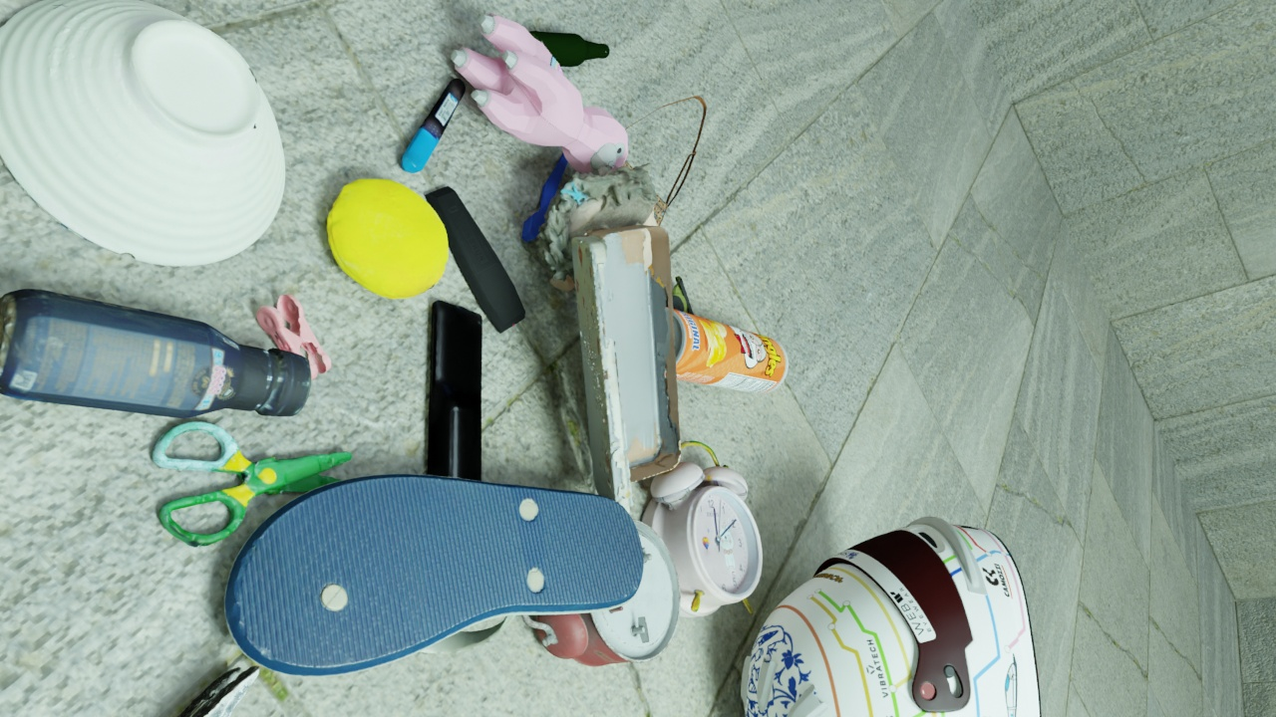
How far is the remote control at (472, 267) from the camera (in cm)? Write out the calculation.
Opposite edges: (436, 188), (512, 326)
True size parallel to the image plane ≈ 12.7 cm
Size in pixels = sqrt((512 - 436)^2 + (326 - 188)^2) = 158 px
Focal length ≈ 910 px
Distance from the camera = focal length * true size / size in pixels = 910 * 12.7 / 158 = 73.1 cm
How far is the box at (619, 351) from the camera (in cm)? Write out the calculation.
Opposite edges: (609, 230), (635, 512)
True size parallel to the image plane ≈ 22.7 cm
Size in pixels = sqrt((635 - 609)^2 + (512 - 230)^2) = 283 px
Distance from the camera = focal length * true size / size in pixels = 910 * 22.7 / 283 = 73.0 cm
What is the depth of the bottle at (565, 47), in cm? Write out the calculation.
Opposite edges: (538, 40), (607, 45)
True size parallel to the image plane ≈ 6.8 cm
Size in pixels = sqrt((607 - 538)^2 + (45 - 40)^2) = 69 px
Distance from the camera = focal length * true size / size in pixels = 910 * 6.8 / 69 = 89.7 cm
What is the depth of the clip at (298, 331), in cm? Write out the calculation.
Opposite edges: (279, 296), (323, 373)
True size parallel to the image plane ≈ 5.8 cm
Size in pixels = sqrt((323 - 279)^2 + (373 - 296)^2) = 89 px
Distance from the camera = focal length * true size / size in pixels = 910 * 5.8 / 89 = 59.3 cm
